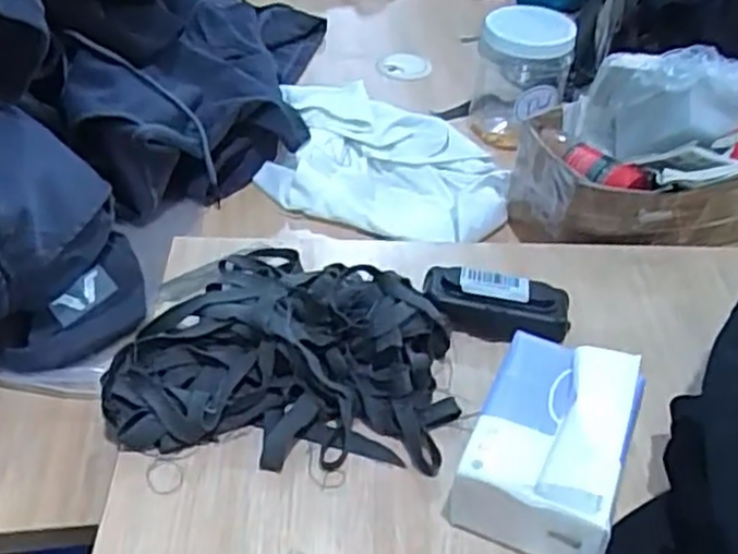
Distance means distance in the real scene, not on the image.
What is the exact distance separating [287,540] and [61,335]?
261 mm

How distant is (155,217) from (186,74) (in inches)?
5.58

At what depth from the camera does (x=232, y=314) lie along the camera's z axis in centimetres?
52.2

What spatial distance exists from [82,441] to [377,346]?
0.22m

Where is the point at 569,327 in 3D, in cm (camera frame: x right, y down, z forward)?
(14.7, 3.7, 57.8)

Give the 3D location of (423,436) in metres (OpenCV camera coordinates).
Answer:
(0.035, 0.102, 0.501)

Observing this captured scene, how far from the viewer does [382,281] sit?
0.54 metres

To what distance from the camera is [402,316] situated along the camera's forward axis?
1.717 ft

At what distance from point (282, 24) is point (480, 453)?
2.312 ft

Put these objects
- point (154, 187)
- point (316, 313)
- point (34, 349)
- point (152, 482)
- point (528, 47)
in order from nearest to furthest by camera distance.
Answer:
point (152, 482), point (316, 313), point (34, 349), point (154, 187), point (528, 47)

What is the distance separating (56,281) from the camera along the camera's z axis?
57.2cm

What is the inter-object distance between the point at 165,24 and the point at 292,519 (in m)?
0.47

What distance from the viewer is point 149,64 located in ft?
2.29

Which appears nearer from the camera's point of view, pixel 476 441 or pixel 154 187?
pixel 476 441

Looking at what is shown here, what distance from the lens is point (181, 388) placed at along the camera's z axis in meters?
0.51

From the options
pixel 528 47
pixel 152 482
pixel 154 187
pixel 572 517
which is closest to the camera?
pixel 572 517

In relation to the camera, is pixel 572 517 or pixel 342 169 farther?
pixel 342 169

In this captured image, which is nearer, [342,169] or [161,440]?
[161,440]

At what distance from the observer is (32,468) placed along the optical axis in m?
0.53

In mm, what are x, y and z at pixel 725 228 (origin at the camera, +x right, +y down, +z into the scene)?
(321, -44, 712)

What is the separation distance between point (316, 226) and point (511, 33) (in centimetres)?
28.5

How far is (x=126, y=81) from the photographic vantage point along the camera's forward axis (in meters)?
0.69

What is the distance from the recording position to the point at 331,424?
510mm
